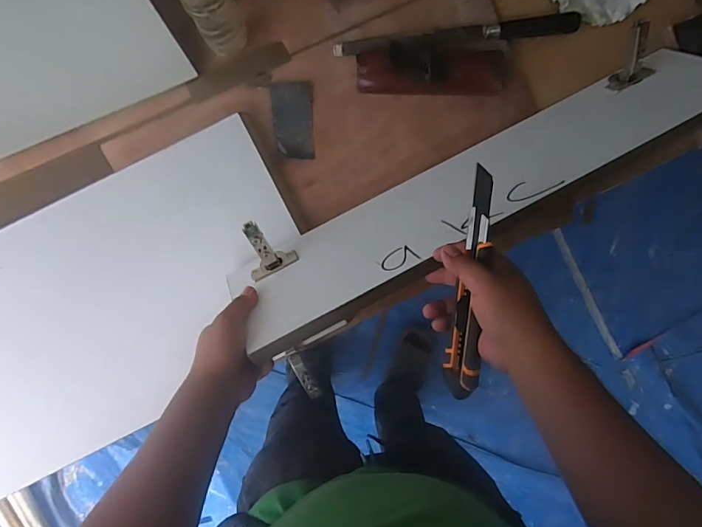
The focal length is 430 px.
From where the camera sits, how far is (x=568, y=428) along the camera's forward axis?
34.2 centimetres

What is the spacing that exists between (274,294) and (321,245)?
0.09 metres

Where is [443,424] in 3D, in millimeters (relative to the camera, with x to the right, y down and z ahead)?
(286, 496, 1277)

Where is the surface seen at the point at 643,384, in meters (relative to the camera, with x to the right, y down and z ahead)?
(0.887, 0.367, 1.243)

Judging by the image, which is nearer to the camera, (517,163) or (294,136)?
(517,163)

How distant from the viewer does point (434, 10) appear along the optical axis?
615mm

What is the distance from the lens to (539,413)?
35.6 cm

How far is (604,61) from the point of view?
0.62 meters

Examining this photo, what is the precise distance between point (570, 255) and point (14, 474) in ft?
4.34

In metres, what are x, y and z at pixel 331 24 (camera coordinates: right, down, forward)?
(-0.024, -0.312, 0.604)

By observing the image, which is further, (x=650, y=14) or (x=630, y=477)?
(x=650, y=14)

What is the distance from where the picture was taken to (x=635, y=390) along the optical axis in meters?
1.25

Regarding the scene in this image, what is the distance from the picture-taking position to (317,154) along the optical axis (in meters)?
0.61

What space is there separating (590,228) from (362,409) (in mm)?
835

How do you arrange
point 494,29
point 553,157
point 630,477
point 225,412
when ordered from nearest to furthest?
point 630,477 < point 225,412 < point 553,157 < point 494,29

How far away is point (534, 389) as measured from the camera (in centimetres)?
35.7

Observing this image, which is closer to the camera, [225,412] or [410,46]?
[225,412]

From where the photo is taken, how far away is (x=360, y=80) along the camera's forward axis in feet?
1.97

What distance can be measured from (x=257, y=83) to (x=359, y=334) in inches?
30.28

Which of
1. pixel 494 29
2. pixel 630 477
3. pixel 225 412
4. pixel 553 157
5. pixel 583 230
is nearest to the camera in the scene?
pixel 630 477

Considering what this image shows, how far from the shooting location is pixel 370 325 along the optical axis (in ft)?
3.98

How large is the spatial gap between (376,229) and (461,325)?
17.3 centimetres

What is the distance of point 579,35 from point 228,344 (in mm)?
622
